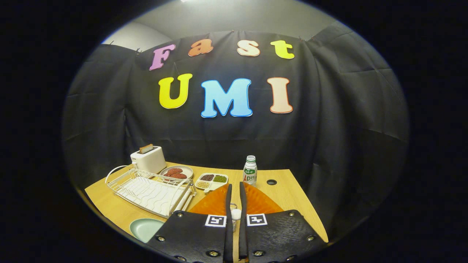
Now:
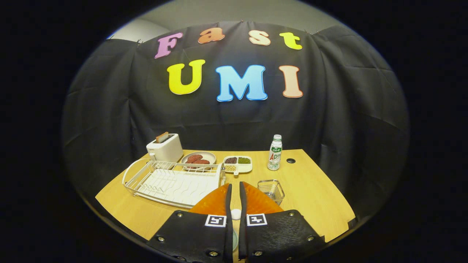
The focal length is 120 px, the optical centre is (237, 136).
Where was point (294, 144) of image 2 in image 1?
[282, 164]
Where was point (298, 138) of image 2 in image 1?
[286, 157]
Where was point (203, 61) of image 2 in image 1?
[190, 75]
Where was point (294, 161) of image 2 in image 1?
[275, 183]
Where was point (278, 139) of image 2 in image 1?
[251, 161]
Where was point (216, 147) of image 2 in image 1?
[198, 163]
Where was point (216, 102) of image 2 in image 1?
[201, 118]
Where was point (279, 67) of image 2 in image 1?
[267, 79]
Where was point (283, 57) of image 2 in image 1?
[272, 68]
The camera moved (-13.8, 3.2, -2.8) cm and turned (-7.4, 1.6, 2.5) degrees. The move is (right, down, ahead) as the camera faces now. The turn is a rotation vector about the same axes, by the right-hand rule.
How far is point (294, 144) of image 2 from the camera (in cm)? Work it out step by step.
Same point in image 1: (282, 164)
Lens distortion: too large to triangulate
Depth by eye: about 88.7 cm
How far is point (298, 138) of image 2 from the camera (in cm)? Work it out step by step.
Same point in image 1: (286, 157)
Lens distortion: too large to triangulate
Depth by eye: about 86.8 cm
